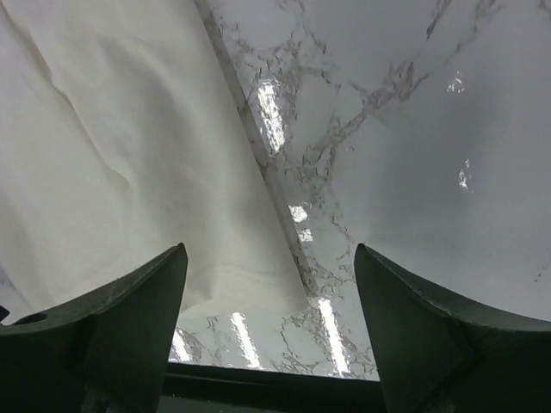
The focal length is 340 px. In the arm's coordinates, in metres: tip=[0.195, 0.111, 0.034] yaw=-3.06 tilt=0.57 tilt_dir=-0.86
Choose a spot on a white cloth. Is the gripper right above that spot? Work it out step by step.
White cloth: at (126, 159)
Where the gripper would land: (285, 232)
Gap right in the picture ≈ -0.093 m
Gap up in the picture ≈ 0.029 m
Picture right, in the arm's axes = (cos(yaw), sin(yaw)) = (cos(-3.06), sin(-3.06)) = (-0.997, -0.082)
Picture up, in the arm's axes = (-sin(yaw), cos(yaw)) = (0.082, -0.997)
Move = gap right × picture right + gap up × picture up = -0.093 × (-0.997, -0.082) + 0.029 × (0.082, -0.997) = (0.095, -0.021) m
Target = tip + move = (0.195, 0.111) + (0.095, -0.021) = (0.290, 0.090) m
Length of the move = √(0.095² + (-0.021)²) = 0.097 m
Lined up (within 0.02 m)? 0.097 ≥ 0.02, so no
